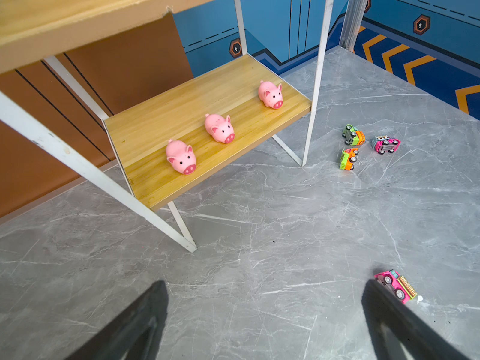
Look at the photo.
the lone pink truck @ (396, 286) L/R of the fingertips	Right.
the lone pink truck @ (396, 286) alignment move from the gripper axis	Right 0.203 m, down 0.193 m.
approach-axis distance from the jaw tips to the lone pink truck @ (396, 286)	0.143 m.
